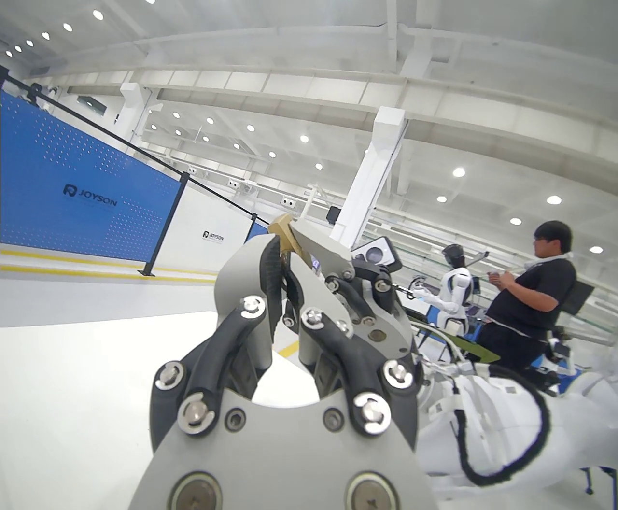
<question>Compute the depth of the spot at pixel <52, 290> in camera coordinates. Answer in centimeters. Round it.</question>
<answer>About 139 cm.</answer>
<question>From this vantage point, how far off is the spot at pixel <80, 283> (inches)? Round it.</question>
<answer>About 64 in.</answer>
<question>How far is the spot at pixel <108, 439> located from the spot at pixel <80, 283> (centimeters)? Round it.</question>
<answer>About 193 cm.</answer>
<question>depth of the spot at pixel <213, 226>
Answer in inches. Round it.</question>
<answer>About 120 in.</answer>
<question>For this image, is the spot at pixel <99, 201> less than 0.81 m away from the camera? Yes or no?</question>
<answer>No.</answer>
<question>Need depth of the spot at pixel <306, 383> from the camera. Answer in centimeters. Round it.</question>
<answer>About 54 cm.</answer>
